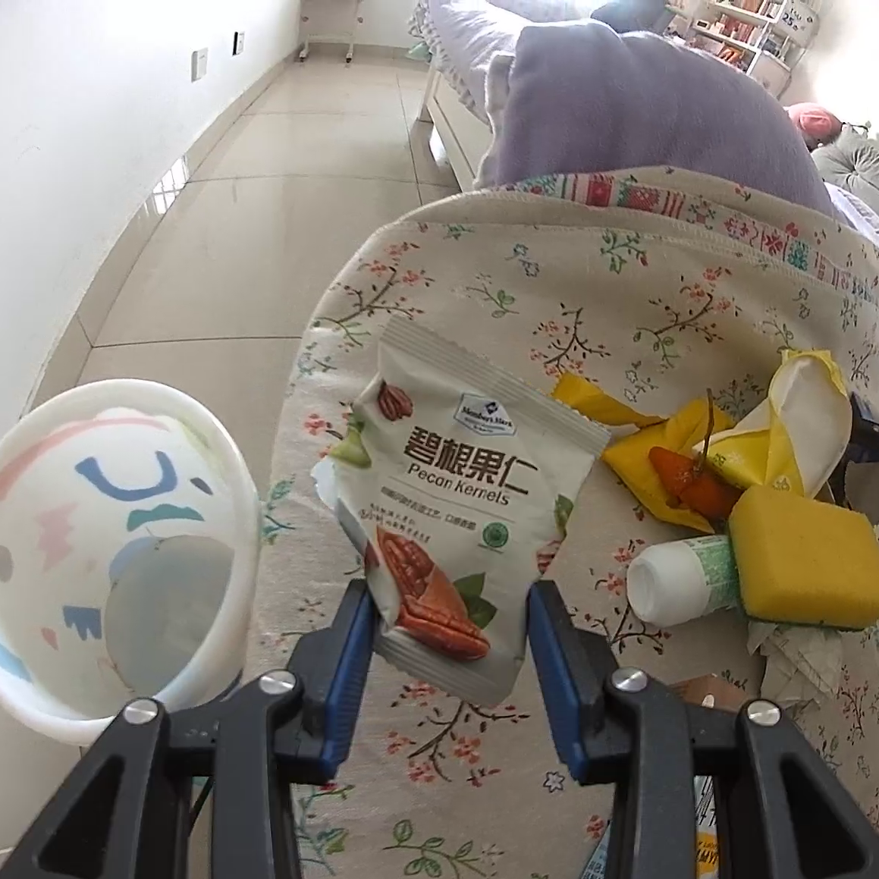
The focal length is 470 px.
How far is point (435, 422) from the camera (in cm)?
12.1
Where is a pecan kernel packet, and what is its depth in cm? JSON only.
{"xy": [455, 477], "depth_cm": 11.8}
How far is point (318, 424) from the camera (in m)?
0.209
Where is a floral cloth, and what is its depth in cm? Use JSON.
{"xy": [447, 847], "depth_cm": 13.6}
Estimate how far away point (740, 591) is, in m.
0.172
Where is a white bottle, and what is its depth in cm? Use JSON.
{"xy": [679, 580], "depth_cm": 18.2}
